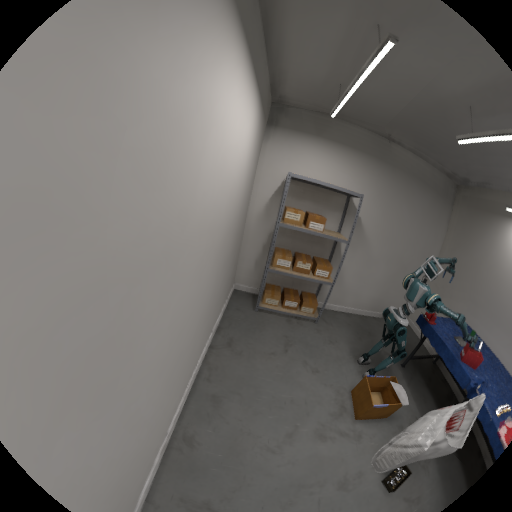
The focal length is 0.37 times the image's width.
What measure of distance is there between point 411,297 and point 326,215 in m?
1.514

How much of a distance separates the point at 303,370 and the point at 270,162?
248.0 centimetres

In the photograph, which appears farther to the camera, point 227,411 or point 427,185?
point 427,185

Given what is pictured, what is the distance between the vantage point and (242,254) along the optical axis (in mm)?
2734

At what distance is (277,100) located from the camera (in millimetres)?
1875

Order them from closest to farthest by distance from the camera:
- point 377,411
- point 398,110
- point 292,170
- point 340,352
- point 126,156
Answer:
point 126,156 < point 377,411 < point 398,110 < point 340,352 < point 292,170

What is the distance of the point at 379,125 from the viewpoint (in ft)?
5.349

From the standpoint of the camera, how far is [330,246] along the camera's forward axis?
2.541 meters

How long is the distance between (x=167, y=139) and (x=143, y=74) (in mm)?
217

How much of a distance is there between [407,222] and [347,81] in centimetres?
219.3

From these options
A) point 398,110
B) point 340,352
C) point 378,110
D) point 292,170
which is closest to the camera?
point 398,110

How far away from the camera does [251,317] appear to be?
2364 mm

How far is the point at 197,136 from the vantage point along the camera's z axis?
59.3 centimetres

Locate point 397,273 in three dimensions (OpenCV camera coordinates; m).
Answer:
(2.340, 0.289, 2.535)

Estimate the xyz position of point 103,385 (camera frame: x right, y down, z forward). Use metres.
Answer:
(-0.419, 0.355, 0.314)

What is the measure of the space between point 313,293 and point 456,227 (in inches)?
112.33

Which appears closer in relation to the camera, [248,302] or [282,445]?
[282,445]

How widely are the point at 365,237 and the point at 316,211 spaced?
33.07 inches

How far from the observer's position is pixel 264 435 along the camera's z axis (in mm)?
981

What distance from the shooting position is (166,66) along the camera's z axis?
267mm

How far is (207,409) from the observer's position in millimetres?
1117

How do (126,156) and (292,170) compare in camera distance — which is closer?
(126,156)

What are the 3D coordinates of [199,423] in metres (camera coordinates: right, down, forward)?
(-0.420, 1.246, 0.983)
